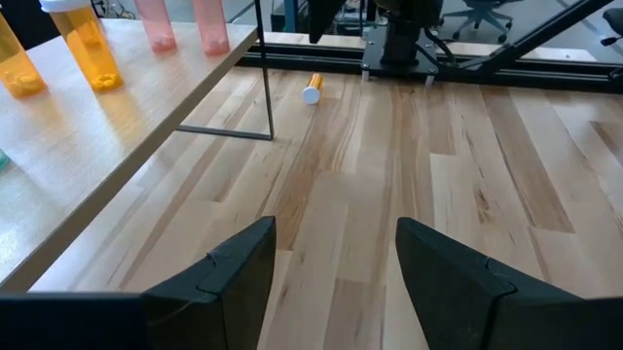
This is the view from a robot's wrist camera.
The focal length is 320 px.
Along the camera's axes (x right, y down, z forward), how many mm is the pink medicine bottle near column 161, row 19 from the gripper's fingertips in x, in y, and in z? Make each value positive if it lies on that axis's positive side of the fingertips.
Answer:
-144, -157, 164
